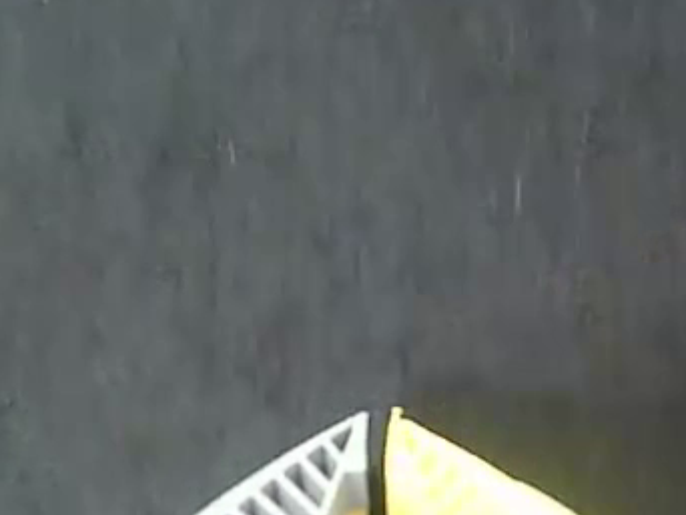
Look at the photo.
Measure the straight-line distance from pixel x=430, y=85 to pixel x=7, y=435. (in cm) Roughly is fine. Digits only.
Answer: 9
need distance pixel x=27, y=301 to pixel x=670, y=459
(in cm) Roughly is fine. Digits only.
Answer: 10
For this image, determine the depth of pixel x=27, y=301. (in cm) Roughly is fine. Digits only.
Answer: 15
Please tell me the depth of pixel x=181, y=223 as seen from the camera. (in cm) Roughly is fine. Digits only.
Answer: 15
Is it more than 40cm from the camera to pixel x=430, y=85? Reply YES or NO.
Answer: NO.
